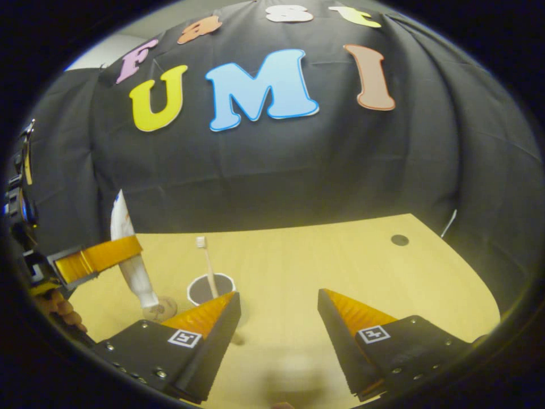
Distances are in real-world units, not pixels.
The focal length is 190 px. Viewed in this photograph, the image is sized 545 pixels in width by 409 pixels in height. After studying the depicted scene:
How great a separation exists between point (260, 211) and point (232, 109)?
405 mm

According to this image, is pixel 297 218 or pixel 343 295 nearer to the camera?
pixel 343 295

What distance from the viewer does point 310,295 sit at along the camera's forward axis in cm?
30.7

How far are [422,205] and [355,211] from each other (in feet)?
1.002

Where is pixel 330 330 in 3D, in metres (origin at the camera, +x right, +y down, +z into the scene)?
(0.039, 0.099, 0.093)

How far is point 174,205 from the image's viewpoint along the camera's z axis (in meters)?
0.660

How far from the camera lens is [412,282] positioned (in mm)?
265

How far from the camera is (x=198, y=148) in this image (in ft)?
1.861

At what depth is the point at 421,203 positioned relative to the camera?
0.537 metres

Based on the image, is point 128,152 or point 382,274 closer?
point 382,274

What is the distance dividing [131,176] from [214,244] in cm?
55.2

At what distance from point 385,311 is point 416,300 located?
0.253ft

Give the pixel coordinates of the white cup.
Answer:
[210,288]

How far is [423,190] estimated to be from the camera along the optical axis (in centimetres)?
51.7

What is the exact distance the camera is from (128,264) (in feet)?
0.482

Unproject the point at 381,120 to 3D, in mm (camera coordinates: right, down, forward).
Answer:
(348, -314, 455)

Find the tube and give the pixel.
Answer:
(131,267)

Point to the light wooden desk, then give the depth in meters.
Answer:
(344, 267), 0.365 meters

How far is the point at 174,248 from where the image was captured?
506 mm

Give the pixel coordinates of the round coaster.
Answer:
[162,311]

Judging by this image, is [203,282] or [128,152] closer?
[203,282]

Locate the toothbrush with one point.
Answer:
(206, 261)
